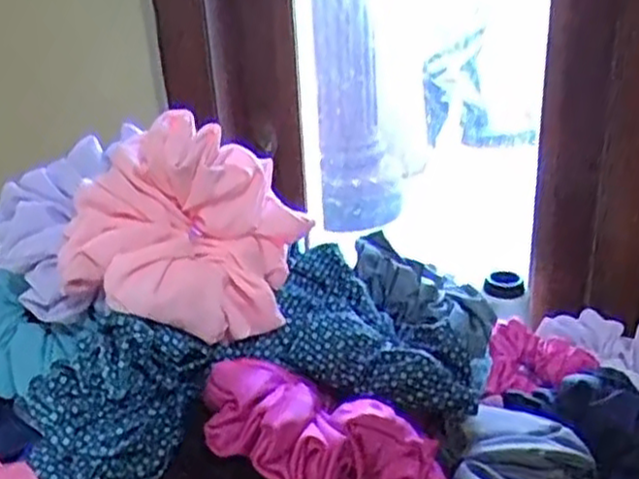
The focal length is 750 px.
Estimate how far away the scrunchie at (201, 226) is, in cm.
39.0
